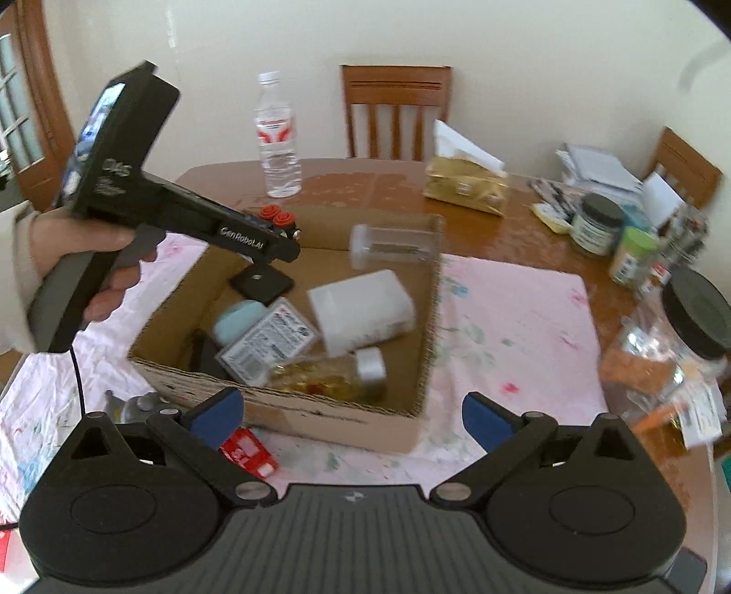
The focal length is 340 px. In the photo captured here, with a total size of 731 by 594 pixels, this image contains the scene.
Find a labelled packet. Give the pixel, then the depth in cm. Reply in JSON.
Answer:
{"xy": [270, 338], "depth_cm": 30.3}

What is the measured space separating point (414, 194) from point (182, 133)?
4.385 ft

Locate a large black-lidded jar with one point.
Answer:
(685, 334)

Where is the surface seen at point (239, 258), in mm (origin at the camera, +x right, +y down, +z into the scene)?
(-149, -70, 411)

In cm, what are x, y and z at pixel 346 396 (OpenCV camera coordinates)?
(-0.7, 6.4, 25.5)

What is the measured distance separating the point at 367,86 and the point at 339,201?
2.528 feet

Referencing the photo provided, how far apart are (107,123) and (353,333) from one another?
0.23m

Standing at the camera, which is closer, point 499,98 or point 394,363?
point 394,363

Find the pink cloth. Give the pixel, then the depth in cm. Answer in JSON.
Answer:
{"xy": [516, 329], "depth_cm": 33.7}

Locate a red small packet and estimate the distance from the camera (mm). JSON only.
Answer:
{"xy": [247, 453], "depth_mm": 241}

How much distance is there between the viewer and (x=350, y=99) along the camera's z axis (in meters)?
1.04

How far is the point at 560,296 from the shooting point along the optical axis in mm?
364

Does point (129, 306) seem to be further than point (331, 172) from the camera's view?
No

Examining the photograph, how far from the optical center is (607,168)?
0.86m

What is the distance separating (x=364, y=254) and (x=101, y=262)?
0.870 ft

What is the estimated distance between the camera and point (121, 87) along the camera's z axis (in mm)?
97

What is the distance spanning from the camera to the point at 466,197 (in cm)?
48.7

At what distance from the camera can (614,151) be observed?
0.95m

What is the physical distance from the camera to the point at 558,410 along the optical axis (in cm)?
27.0

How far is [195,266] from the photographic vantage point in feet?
1.09

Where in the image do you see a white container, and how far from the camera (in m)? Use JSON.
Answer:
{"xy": [361, 311], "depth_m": 0.288}

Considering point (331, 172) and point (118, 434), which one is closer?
point (118, 434)
